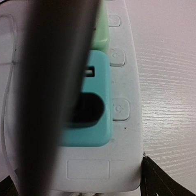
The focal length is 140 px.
Can you tell how far the spot at <125, 75> is from the camera? -> Estimated at 105 millimeters.
Check which of the spot at <174, 54> and the green plug at pixel <101, 28> is farther from the camera. -> The spot at <174, 54> is more distant.
Which one's nearer, the spot at <177, 25> or the teal plug at pixel <97, 123>? -> Should be the teal plug at pixel <97, 123>.
i need the depth for the socket at pixel <127, 139> -> Close to 94 millimeters.
